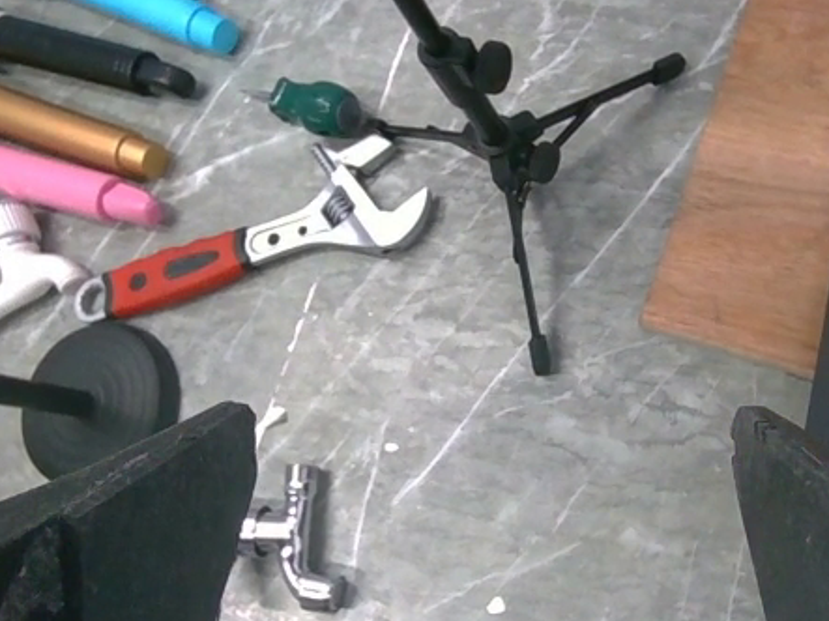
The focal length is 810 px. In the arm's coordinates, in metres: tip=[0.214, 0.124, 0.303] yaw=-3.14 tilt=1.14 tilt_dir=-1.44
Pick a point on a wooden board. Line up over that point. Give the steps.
Wooden board: pixel (740, 290)
Where the gripper would land: (664, 487)
Gap right in the picture ≈ 0.045 m
Gap up in the picture ≈ 0.100 m
Picture right, in the arm's axes = (cos(yaw), sin(yaw)) = (cos(-3.14), sin(-3.14)) = (-1.000, -0.002)
Picture up, in the arm's axes = (-sin(yaw), cos(yaw)) = (0.002, -1.000)
Move = gap right × picture right + gap up × picture up = 0.045 × (-1.000, -0.002) + 0.100 × (0.002, -1.000) = (-0.045, -0.100) m
Target = tip + move = (0.214, 0.124) + (-0.045, -0.100) = (0.169, 0.024) m
Distance to move = √((-0.045)² + (-0.100)²) = 0.110 m
Lined up before the move (within 0.02 m)? 0.110 ≥ 0.02, so no
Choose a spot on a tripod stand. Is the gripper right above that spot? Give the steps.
Tripod stand: pixel (468, 66)
Where the gripper would land: (664, 487)
Gap right in the picture ≈ -0.058 m
Gap up in the picture ≈ 0.166 m
Picture right, in the arm's axes = (cos(yaw), sin(yaw)) = (cos(-3.14), sin(-3.14)) = (-1.000, -0.002)
Picture up, in the arm's axes = (-sin(yaw), cos(yaw)) = (0.002, -1.000)
Move = gap right × picture right + gap up × picture up = -0.058 × (-1.000, -0.002) + 0.166 × (0.002, -1.000) = (0.058, -0.166) m
Target = tip + move = (0.214, 0.124) + (0.058, -0.166) = (0.272, -0.042) m
Distance to move = √(0.058² + (-0.166)²) = 0.176 m
Lined up (within 0.02 m)? 0.176 ≥ 0.02, so no
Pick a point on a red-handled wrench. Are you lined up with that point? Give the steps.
Red-handled wrench: pixel (343, 223)
Where the gripper would land: (664, 487)
Gap right in the picture ≈ -0.187 m
Gap up in the picture ≈ 0.159 m
Picture right, in the arm's axes = (cos(yaw), sin(yaw)) = (cos(-3.14), sin(-3.14)) = (-1.000, -0.002)
Picture up, in the arm's axes = (-sin(yaw), cos(yaw)) = (0.002, -1.000)
Move = gap right × picture right + gap up × picture up = -0.187 × (-1.000, -0.002) + 0.159 × (0.002, -1.000) = (0.187, -0.159) m
Target = tip + move = (0.214, 0.124) + (0.187, -0.159) = (0.401, -0.035) m
Distance to move = √(0.187² + (-0.159)²) = 0.245 m
Lined up (within 0.02 m)? 0.245 ≥ 0.02, so no
